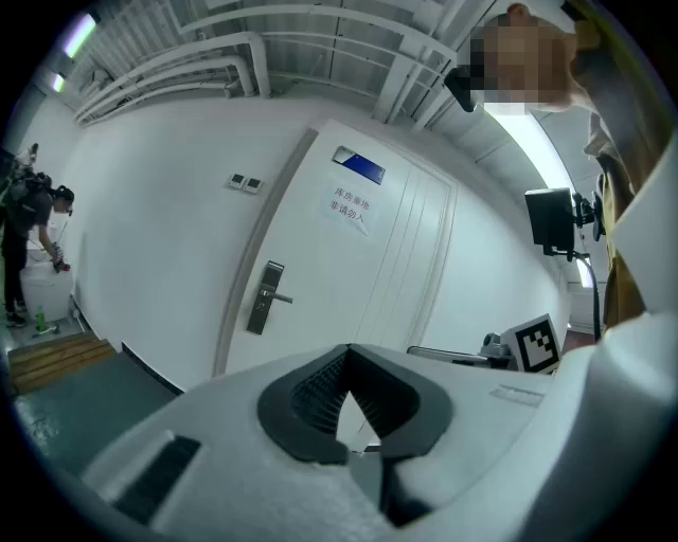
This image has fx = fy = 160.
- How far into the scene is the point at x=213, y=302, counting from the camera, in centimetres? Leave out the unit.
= 70.6
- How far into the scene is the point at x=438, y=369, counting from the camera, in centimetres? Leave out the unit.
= 6.6
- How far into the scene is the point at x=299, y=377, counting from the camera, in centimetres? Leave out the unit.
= 6.6
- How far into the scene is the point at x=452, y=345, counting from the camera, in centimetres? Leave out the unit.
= 91.6
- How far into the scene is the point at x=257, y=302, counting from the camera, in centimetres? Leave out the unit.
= 65.2
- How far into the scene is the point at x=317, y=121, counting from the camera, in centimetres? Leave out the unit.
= 80.4
